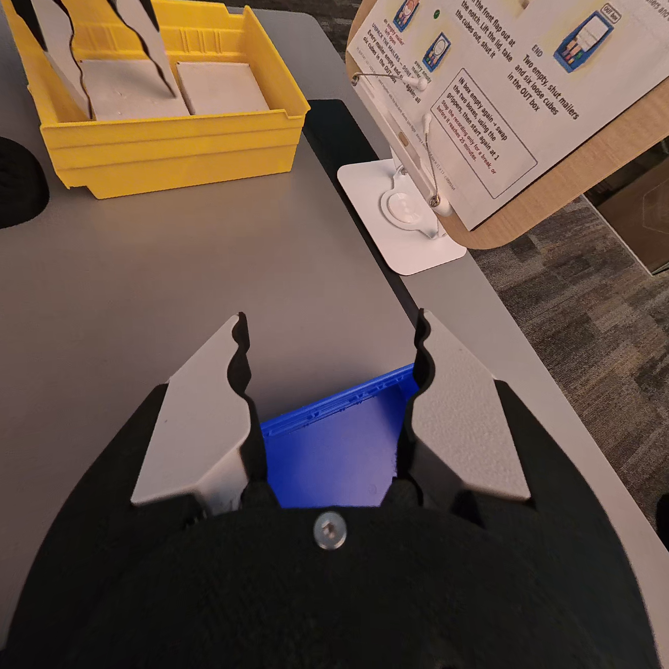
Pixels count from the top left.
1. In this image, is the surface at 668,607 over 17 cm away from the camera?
yes
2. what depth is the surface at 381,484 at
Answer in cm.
Roughly 31.7 cm.
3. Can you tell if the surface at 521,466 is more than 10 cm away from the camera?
no
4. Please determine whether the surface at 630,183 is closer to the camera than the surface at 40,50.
no
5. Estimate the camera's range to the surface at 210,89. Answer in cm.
39.1 cm from the camera.
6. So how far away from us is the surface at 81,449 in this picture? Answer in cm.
The depth is 26.4 cm.
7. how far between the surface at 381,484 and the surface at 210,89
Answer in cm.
That's roughly 56.2 cm.
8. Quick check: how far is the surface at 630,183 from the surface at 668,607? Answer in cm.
roughly 250.3 cm
